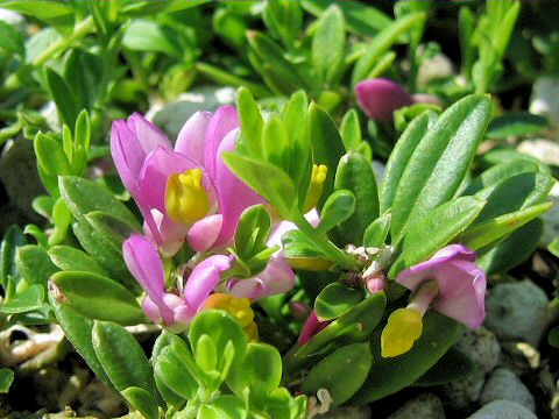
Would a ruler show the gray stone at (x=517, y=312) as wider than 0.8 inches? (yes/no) no
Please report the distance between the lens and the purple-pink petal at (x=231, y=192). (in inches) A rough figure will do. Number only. 8
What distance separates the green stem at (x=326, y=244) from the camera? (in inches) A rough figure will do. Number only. 7
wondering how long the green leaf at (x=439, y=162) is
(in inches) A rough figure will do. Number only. 1
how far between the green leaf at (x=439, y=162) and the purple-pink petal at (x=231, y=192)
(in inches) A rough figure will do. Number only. 1
